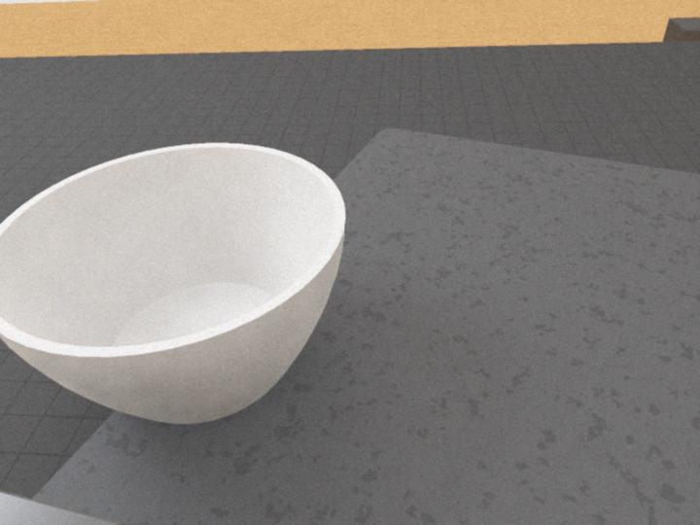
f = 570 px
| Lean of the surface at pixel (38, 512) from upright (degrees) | 90 |
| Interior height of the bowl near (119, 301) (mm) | 66 |
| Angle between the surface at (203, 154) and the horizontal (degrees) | 84 |
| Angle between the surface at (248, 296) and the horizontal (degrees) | 0 |
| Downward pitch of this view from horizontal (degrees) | 38 |
